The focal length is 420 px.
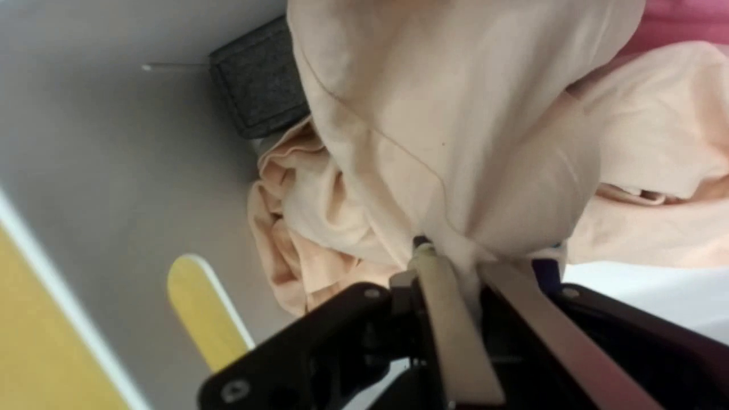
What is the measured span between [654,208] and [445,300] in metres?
0.17

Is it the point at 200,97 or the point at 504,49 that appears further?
the point at 200,97

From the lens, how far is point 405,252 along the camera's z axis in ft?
0.53

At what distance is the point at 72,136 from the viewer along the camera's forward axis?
6.17 inches

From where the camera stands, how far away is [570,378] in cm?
8.0

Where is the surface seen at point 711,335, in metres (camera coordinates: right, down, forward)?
(0.225, 0.083, 0.273)

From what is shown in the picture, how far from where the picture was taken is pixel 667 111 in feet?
0.63

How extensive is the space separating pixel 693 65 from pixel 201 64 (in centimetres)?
24.0

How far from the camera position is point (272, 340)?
9.7cm

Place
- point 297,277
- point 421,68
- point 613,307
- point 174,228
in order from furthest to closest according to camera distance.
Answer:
point 297,277 > point 174,228 > point 421,68 > point 613,307

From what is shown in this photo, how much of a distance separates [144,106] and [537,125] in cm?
17.1

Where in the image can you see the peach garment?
(449, 124)

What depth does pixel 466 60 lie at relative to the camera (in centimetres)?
13.8

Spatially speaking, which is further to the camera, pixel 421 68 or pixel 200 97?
pixel 200 97

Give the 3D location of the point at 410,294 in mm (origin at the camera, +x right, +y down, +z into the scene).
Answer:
(14, 27, 128)

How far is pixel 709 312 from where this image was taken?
270mm

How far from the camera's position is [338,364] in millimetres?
102

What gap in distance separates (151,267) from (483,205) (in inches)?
5.37
